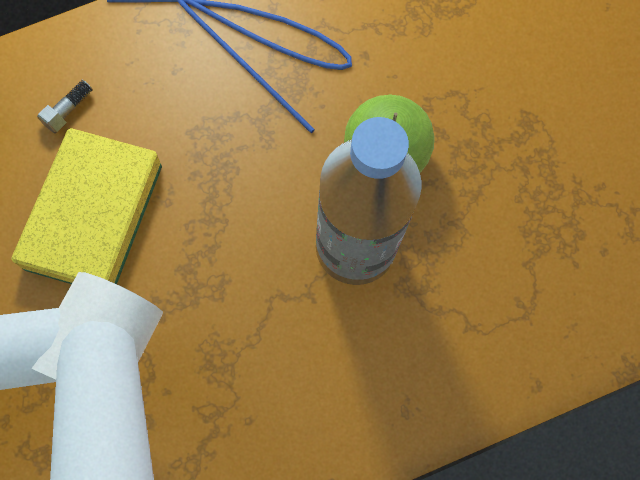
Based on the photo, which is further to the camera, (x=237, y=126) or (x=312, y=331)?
(x=237, y=126)

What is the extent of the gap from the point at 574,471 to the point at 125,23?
486 millimetres

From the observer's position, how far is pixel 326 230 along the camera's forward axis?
0.471 m

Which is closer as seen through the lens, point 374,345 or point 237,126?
point 374,345

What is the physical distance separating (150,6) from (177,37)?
3.8 centimetres

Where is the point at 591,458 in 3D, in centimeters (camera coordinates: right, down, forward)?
(18.4, 14.8, 50.1)

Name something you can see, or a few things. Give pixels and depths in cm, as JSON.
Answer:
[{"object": "bottle", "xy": [366, 202], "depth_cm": 41.5}]

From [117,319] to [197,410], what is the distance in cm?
13.1

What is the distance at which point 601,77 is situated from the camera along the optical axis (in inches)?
23.95

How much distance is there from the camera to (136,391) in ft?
1.187

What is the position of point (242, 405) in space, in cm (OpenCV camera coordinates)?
(-5.4, 11.6, 51.7)

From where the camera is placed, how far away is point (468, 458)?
0.499m

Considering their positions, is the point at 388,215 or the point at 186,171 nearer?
the point at 388,215

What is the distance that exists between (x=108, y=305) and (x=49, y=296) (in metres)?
0.150

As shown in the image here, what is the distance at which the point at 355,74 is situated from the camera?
603 mm

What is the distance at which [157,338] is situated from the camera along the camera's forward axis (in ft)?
1.740

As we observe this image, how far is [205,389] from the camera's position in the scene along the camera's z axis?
520mm

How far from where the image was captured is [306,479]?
0.503m
